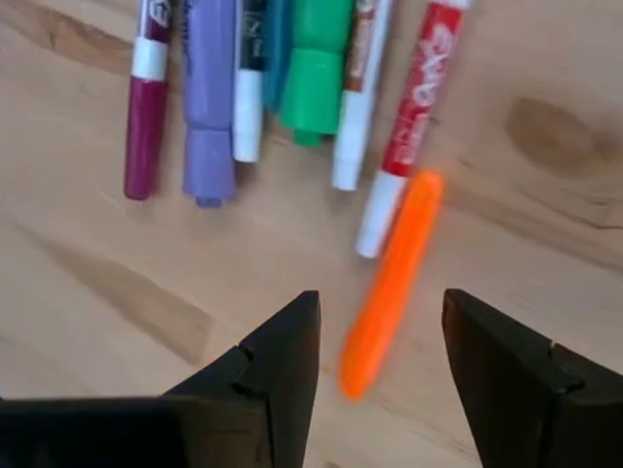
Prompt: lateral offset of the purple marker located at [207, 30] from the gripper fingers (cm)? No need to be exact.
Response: Left by 5 centimetres

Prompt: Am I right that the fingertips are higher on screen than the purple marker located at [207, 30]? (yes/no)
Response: No

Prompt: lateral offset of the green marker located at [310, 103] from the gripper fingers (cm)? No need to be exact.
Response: Left by 2 centimetres

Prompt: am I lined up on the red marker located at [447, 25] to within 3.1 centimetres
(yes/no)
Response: No

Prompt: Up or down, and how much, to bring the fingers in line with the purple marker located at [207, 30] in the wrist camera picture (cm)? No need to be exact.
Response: Up by 7 centimetres

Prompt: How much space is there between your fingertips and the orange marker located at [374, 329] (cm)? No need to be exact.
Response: Approx. 4 centimetres

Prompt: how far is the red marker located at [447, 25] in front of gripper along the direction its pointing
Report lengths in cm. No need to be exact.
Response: Approx. 3 centimetres

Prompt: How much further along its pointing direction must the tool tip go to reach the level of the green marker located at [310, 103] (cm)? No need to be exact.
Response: Approx. 4 centimetres

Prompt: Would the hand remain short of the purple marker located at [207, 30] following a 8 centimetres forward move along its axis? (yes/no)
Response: No

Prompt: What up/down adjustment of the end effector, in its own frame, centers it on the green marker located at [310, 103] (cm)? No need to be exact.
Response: Up by 5 centimetres

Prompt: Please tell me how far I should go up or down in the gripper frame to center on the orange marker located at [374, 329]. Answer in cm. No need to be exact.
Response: Down by 3 centimetres

